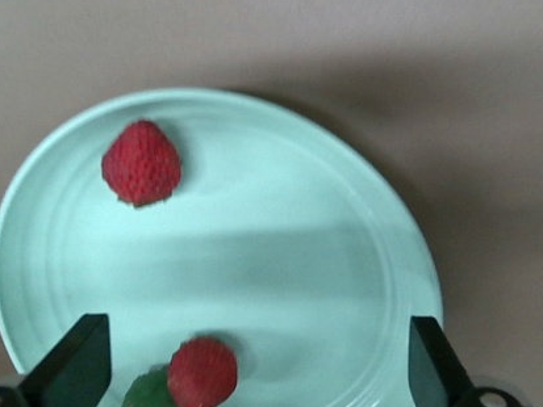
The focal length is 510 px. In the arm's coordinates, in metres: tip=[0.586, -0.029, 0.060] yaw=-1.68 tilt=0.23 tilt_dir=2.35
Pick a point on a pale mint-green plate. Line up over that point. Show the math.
Pale mint-green plate: at (303, 247)
Spot straight below the gripper: (290, 238)
Error right in the picture: about 0.006 m
Error up in the picture: about -0.004 m
Picture right, in the arm's axes = (cos(yaw), sin(yaw)) = (cos(-1.68), sin(-1.68)) = (-0.109, -0.994)
Picture up, in the arm's axes = (-sin(yaw), cos(yaw)) = (0.994, -0.109)
Move = error right * picture right + error up * picture up = 0.006 * (-0.109, -0.994) + (-0.004) * (0.994, -0.109) = (-0.005, -0.006) m
New position = tip + move = (0.586, -0.029) + (-0.005, -0.006) = (0.581, -0.035) m
Length of the move = sqrt((-0.005)^2 + (-0.006)^2) = 0.008 m
Already lined up (within 0.02 m)? 0.008 < 0.02, so yes
